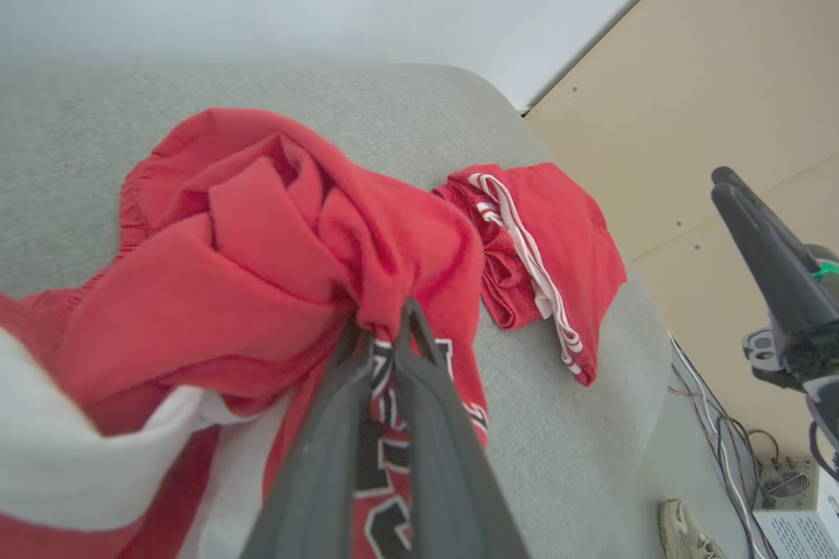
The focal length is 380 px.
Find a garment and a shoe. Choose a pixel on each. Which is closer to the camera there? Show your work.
Garment: pixel (555, 270), depth ≈ 31.0 cm
Shoe: pixel (686, 526), depth ≈ 74.1 cm
Comparison: 31.0 < 74.1
Answer: garment
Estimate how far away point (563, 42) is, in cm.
94.5
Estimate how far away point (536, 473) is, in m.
0.26
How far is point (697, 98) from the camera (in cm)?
94.6
